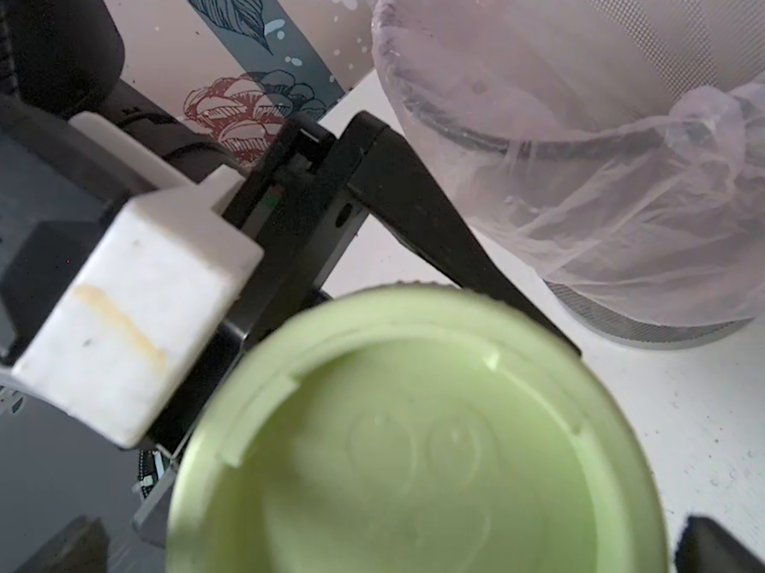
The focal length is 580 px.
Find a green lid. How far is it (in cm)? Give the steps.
Pixel: (415, 511)
Edge pixels: (170, 510), (661, 510)
Size in pixels = 661 - 170 = 491 px
Physical size ≈ 7.6 cm
Distance from the camera = focal length · physical size / size in pixels = 580 · 7.6 / 491 = 9.0 cm
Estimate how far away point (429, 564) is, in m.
0.098
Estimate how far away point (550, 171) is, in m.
0.229
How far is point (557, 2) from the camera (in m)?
0.401
